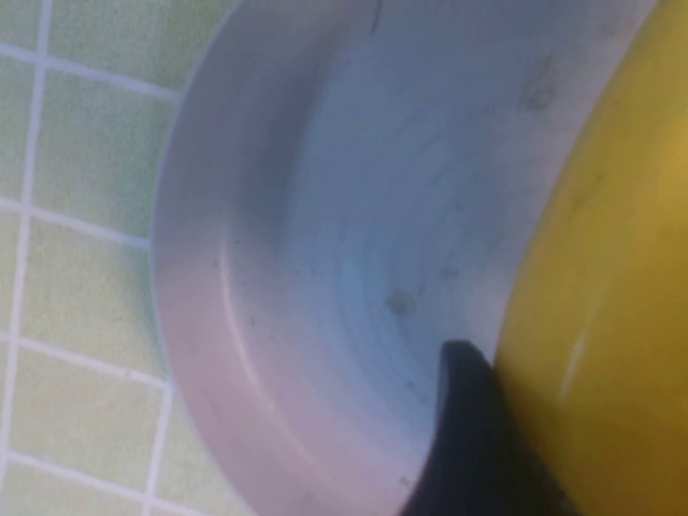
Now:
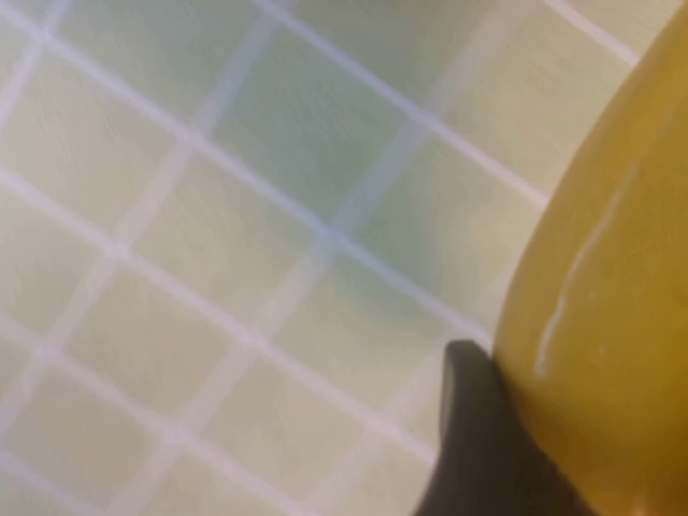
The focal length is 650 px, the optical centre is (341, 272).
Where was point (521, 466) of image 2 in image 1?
on the gripper
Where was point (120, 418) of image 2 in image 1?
out of view
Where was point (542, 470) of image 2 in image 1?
on the gripper
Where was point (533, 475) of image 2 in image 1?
on the gripper
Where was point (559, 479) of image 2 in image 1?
on the gripper
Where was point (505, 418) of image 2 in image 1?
on the gripper
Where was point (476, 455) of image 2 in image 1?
on the gripper
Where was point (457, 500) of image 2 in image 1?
on the gripper
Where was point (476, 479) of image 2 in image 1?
on the gripper
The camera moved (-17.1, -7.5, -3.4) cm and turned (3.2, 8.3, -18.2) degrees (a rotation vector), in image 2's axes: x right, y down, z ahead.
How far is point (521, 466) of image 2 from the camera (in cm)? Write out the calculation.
In image 1: it moves with the camera, so can't triangulate
Depth ≈ 7.5 cm
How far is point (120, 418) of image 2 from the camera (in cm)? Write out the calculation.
In image 1: out of view, so can't triangulate
Depth ≈ 19.3 cm
